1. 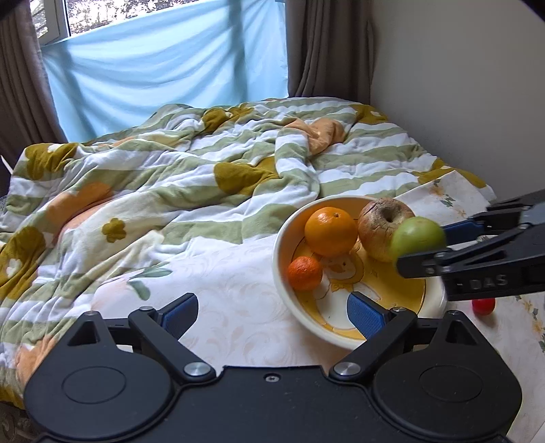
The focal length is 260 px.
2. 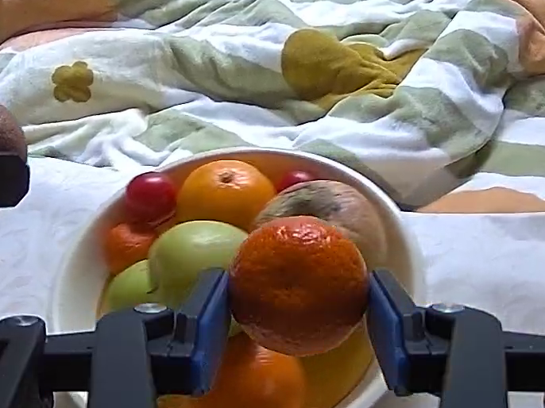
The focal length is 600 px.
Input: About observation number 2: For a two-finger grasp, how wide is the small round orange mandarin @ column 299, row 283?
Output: Roughly 3.0 cm.
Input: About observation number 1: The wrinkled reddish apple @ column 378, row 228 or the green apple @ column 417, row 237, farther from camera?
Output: Looks like the wrinkled reddish apple.
